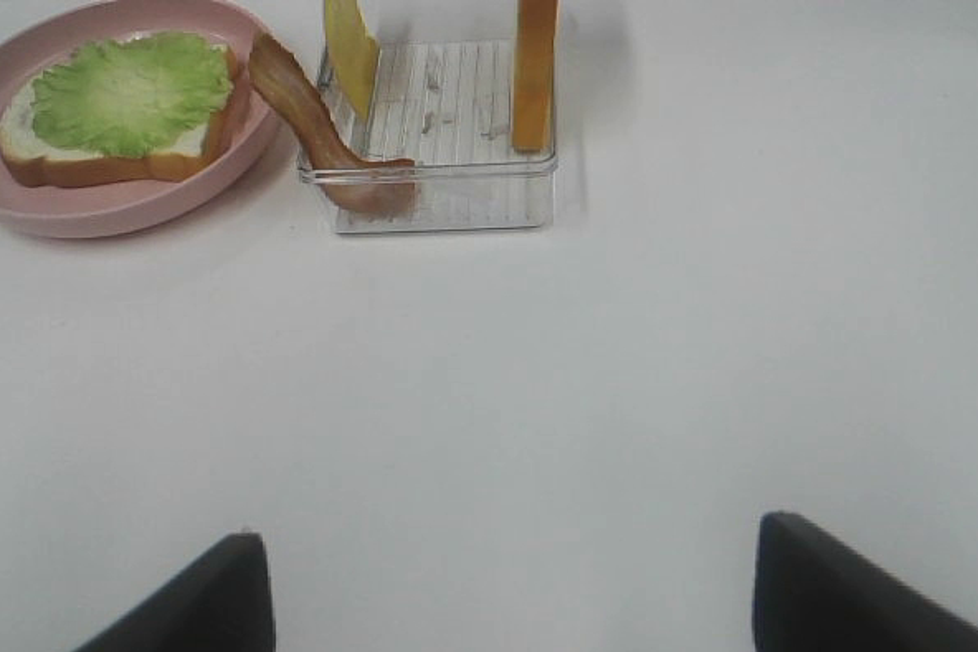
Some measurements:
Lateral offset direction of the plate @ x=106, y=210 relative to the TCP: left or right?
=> left
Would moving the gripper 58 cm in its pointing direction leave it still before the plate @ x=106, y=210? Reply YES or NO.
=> NO
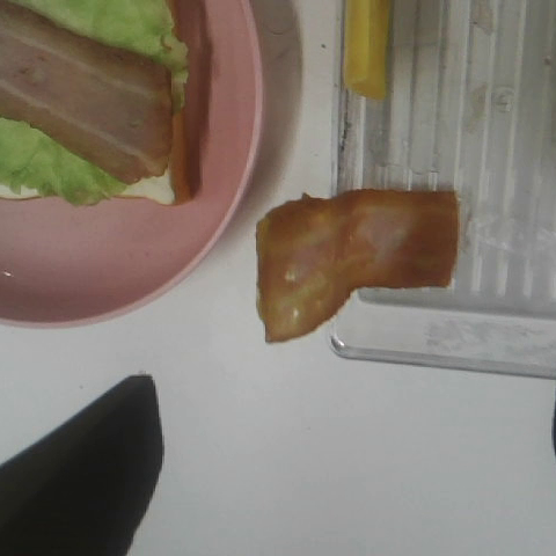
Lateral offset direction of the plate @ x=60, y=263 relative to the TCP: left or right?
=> left
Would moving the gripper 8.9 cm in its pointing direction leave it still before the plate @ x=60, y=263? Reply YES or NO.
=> YES
